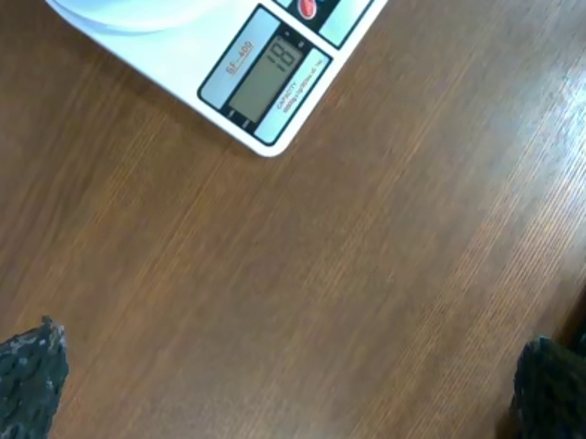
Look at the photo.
fingers-to-scale @ (243, 36) vertical offset, tool frame	27 millimetres up
remaining end effector advance to the scale @ (243, 36)	229 millimetres
the scale @ (243, 36) lateral offset from jaws	33 millimetres left
